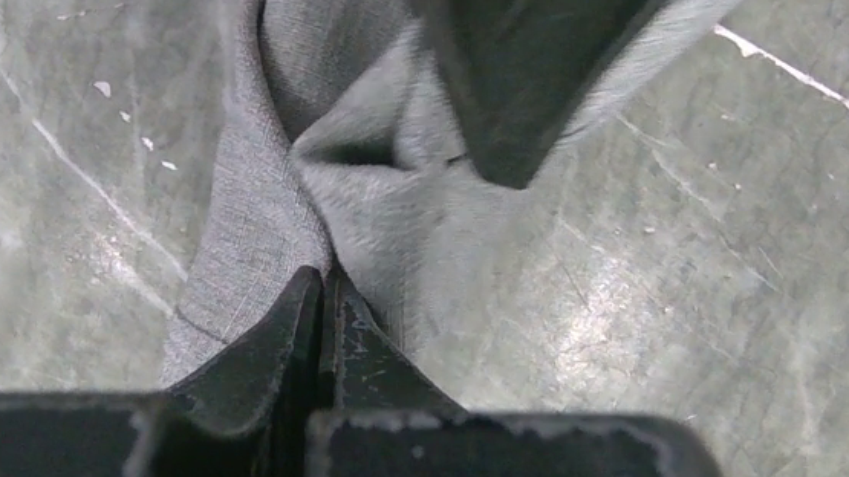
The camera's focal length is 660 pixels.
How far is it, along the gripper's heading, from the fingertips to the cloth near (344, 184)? About 2.6 cm.
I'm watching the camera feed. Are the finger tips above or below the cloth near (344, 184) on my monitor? Below.
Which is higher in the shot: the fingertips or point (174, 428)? The fingertips.
